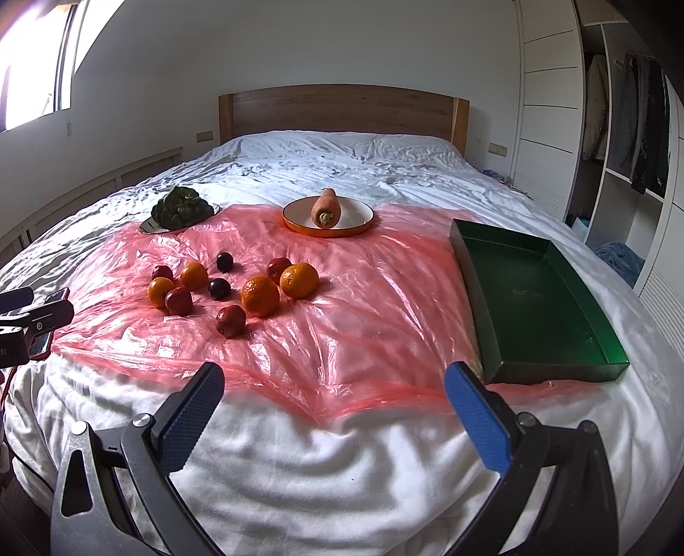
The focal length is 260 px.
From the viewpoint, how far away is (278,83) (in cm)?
146.0

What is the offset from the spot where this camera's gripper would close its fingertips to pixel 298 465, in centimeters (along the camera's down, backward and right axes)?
(8.2, -1.5, -2.5)

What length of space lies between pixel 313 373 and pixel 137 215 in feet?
2.183

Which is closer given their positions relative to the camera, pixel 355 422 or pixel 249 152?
pixel 355 422

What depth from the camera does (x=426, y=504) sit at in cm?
11.0

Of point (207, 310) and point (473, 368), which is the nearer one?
point (473, 368)

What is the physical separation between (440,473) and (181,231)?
0.514 meters

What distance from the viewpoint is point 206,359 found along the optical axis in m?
0.205

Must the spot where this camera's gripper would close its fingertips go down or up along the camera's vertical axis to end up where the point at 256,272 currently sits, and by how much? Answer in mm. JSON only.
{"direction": "up", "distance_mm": 56}

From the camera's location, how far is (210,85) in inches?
57.19

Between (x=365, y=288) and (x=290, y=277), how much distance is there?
0.083 metres

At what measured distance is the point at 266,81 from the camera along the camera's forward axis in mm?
1454

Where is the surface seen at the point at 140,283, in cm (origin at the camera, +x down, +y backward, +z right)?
(-0.5, -29.9, -27.2)

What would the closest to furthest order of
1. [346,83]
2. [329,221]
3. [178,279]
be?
[178,279] → [329,221] → [346,83]

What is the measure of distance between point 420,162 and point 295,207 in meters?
1.002

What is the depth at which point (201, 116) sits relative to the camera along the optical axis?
5.300 ft

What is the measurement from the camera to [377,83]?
4.614ft

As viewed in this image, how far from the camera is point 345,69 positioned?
137.3 cm

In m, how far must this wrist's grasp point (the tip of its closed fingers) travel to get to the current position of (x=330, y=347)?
0.092

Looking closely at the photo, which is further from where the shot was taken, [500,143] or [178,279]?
[500,143]

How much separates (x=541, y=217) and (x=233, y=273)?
2.615ft

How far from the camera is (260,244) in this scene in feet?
1.252

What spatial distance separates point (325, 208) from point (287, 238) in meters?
0.075

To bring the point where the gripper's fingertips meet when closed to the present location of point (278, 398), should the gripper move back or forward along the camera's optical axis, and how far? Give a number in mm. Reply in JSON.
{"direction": "forward", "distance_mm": 51}

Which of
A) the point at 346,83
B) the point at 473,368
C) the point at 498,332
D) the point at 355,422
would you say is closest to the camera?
the point at 355,422

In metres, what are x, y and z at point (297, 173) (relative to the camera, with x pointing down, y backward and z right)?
(-0.391, -0.845, -0.126)

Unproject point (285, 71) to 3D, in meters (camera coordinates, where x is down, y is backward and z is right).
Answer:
(-1.549, -1.404, -0.351)
